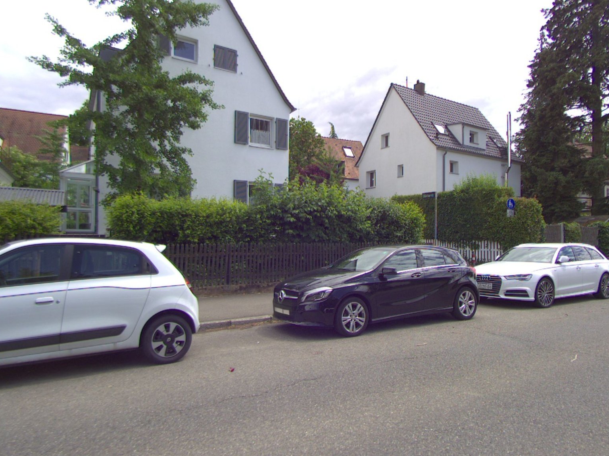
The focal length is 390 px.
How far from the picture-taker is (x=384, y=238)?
41.9ft

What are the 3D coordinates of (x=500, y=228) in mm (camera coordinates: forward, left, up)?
(15345, -7758, -18)

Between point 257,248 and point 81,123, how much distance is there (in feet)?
22.5

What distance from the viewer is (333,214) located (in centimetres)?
1138

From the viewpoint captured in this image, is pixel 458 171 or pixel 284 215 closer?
pixel 284 215

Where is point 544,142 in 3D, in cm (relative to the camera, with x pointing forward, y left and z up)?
(2736, -1696, 581)

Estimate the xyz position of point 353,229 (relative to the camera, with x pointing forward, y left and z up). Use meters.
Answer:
(11.91, -1.50, -0.03)

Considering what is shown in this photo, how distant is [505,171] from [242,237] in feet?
83.1

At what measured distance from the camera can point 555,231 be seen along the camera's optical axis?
1780 cm

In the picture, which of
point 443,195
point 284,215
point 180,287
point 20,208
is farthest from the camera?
point 443,195

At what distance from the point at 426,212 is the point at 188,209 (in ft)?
40.7

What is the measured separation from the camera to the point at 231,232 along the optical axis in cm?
1026

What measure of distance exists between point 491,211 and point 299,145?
19300 mm

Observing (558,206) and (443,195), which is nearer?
(443,195)

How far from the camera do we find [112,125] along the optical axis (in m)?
12.0

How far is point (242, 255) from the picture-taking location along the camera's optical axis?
34.6ft

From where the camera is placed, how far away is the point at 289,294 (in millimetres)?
6445

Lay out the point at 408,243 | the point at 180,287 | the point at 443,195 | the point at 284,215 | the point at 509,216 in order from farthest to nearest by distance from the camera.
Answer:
the point at 443,195
the point at 509,216
the point at 408,243
the point at 284,215
the point at 180,287

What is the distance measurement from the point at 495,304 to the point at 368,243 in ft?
14.0

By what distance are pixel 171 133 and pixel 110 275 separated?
843 cm

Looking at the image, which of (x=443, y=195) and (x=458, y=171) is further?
(x=458, y=171)

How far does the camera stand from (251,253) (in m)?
9.96

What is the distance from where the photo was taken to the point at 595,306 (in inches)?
336
